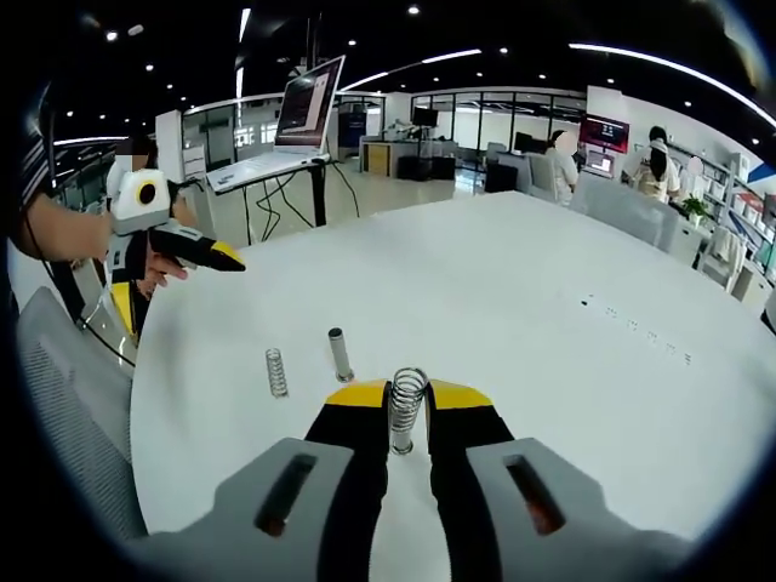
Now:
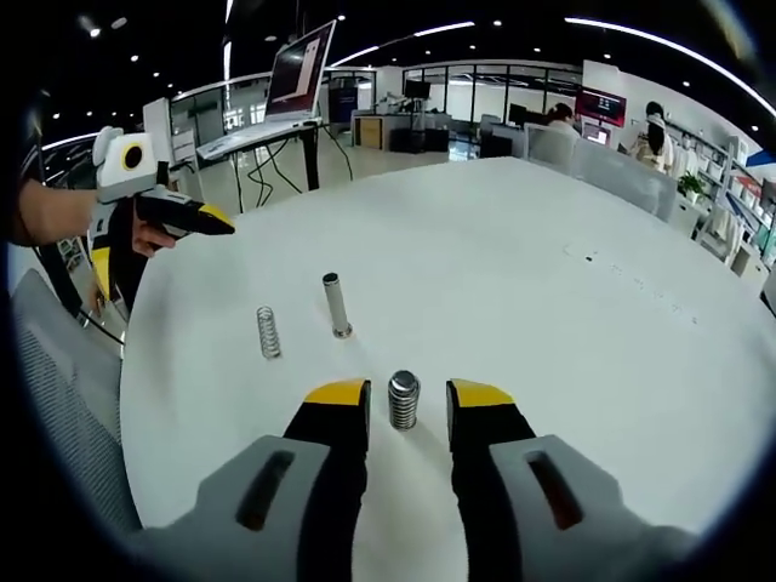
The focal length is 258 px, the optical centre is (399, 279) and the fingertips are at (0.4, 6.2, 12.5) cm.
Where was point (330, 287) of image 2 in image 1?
[335, 341]
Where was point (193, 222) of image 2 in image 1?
[205, 258]
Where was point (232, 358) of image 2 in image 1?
[242, 392]
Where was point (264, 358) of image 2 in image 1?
[272, 396]
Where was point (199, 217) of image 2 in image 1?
[211, 254]
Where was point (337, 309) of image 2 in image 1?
[341, 359]
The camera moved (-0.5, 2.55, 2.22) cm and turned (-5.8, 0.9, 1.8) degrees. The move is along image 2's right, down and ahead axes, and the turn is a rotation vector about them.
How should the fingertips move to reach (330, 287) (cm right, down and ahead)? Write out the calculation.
Same point in image 1: (335, 341)
Lens distortion: too large to triangulate
Depth ≈ 19.1 cm
Right of the camera = (x − centre x) × depth ÷ focal length = (330 − 399) × 19.1 ÷ 258 = -5.1 cm
Down from the camera = (y − centre y) × depth ÷ focal length = (287 − 279) × 19.1 ÷ 258 = 0.6 cm
From the fingertips = (right, down, depth) − fingertips = (-5.1, 0.6, 19.1) − (0.4, 6.2, 12.5) = (-5.5, -5.6, 6.6) cm
Between the fingers? no
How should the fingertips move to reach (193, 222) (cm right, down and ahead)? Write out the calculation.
Same point in image 1: (205, 258)
Lens distortion: too large to triangulate
Depth ≈ 19.0 cm
Right of the camera ≈ -20.4 cm
Down from the camera ≈ -5.6 cm
From the fingertips = (right, down, depth) − fingertips = (-20.4, -5.6, 19.0) − (0.4, 6.2, 12.5) = (-20.8, -11.8, 6.5) cm
Between the fingers? no
